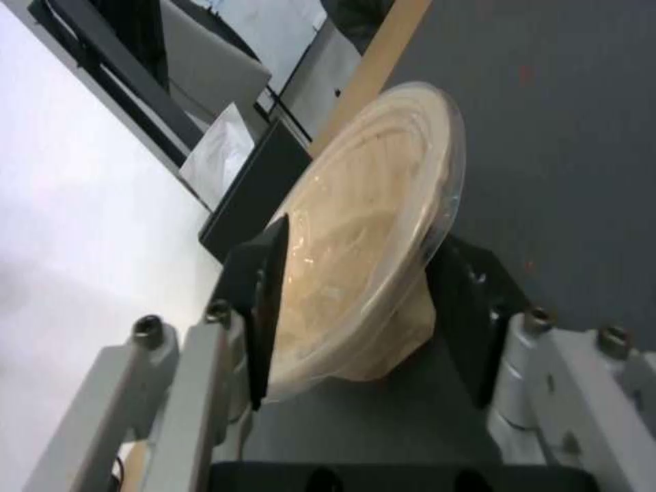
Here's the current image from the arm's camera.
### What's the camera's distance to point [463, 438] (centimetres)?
13 centimetres

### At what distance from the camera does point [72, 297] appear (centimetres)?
57 centimetres

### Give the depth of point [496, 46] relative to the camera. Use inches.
11 inches

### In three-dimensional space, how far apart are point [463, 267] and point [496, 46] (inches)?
9 inches

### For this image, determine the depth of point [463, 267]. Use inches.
4 inches

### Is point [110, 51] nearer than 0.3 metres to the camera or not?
nope

